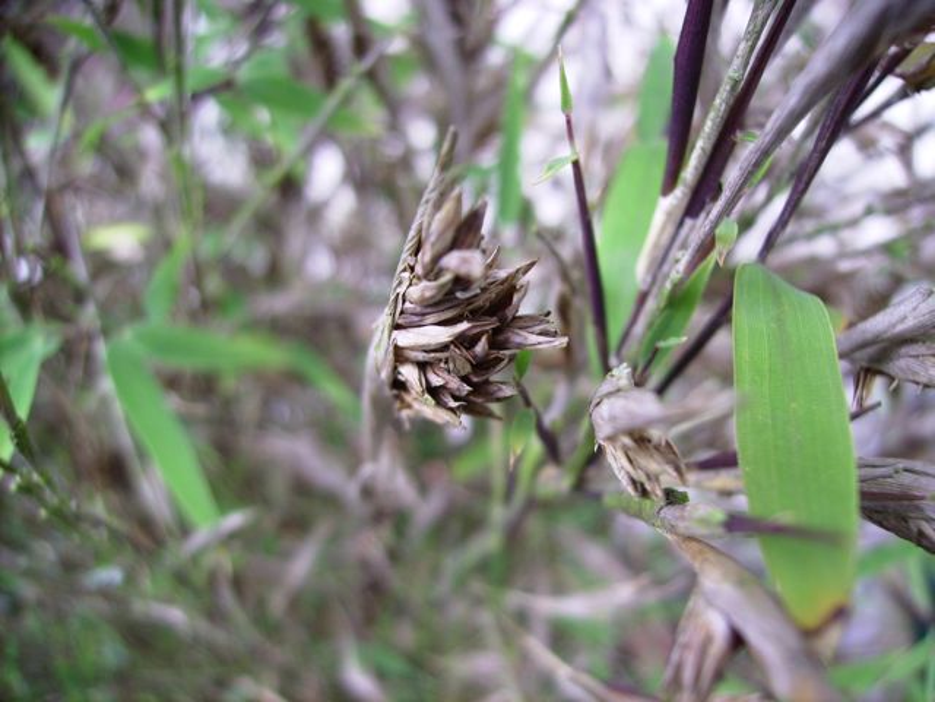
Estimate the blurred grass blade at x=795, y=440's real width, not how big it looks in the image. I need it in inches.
Approximately 0.6 in
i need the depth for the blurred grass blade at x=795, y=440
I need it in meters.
Approximately 0.103 m
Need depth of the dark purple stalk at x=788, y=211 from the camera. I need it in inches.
Approximately 4.8 in
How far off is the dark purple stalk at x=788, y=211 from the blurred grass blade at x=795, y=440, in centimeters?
Approximately 4.0 cm
